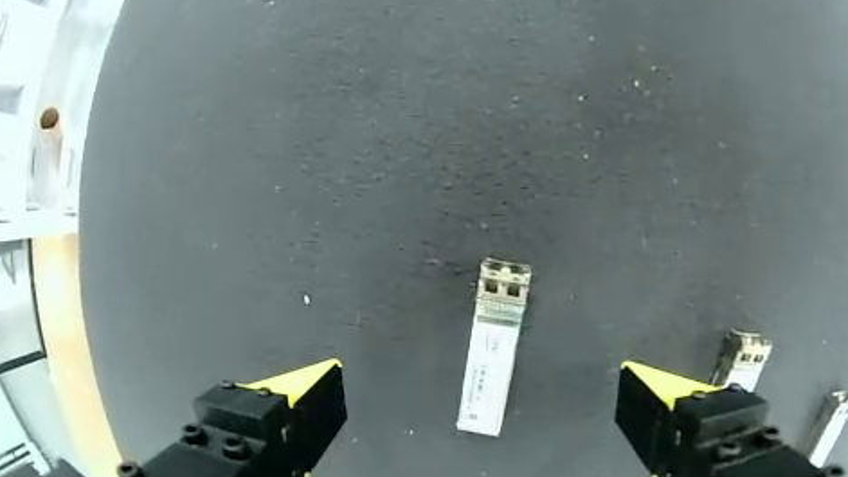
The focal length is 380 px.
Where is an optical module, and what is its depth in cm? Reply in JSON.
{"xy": [490, 371], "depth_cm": 11.2}
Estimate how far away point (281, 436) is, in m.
0.066
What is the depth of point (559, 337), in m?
0.114
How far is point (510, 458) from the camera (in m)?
0.117
